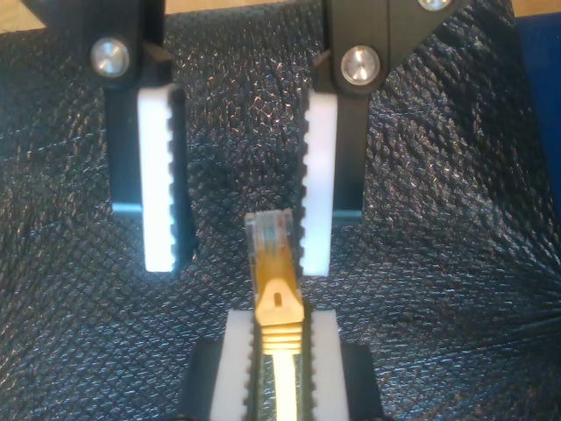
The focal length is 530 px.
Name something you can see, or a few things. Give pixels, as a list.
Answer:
- plug (267,232)

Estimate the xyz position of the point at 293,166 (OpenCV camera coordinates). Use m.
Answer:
(0.006, -0.037, 0.469)

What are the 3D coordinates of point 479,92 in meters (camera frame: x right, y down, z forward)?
(0.172, -0.103, 0.480)

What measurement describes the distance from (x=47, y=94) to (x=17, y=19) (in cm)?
9.1

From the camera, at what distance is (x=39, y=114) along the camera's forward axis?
0.48 m

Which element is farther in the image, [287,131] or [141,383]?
[287,131]

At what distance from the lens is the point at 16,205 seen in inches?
18.28

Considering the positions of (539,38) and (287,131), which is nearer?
(287,131)

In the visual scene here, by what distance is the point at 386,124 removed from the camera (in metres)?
0.47

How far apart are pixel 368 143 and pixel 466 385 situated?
0.718 feet

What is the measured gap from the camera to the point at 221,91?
1.571ft

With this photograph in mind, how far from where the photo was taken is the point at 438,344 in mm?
437

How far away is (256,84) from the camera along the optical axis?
48.0 centimetres

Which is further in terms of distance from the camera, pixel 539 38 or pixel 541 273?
pixel 539 38

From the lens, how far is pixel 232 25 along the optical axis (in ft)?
1.62

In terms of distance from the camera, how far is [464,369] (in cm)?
43.2

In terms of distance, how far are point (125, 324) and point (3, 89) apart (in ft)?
0.78

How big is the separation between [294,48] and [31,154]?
250 millimetres
